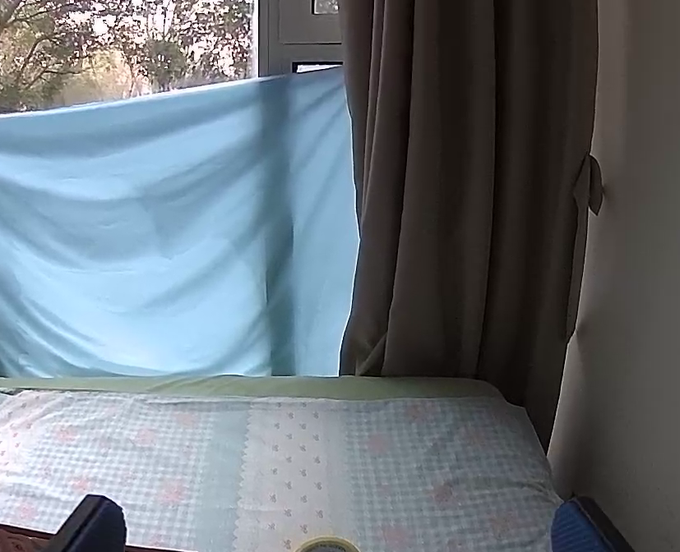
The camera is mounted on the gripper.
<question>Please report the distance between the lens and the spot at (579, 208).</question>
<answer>approximately 35.3 inches</answer>
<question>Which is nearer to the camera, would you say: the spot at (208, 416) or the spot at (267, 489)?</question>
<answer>the spot at (267, 489)</answer>
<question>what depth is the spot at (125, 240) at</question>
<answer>approximately 46.3 inches</answer>
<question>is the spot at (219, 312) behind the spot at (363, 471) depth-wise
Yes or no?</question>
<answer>yes</answer>
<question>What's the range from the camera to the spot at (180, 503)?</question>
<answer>approximately 28.0 inches</answer>
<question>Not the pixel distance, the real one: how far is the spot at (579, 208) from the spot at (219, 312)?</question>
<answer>approximately 34.6 inches</answer>
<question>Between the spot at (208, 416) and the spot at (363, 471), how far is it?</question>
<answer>approximately 13.1 inches</answer>
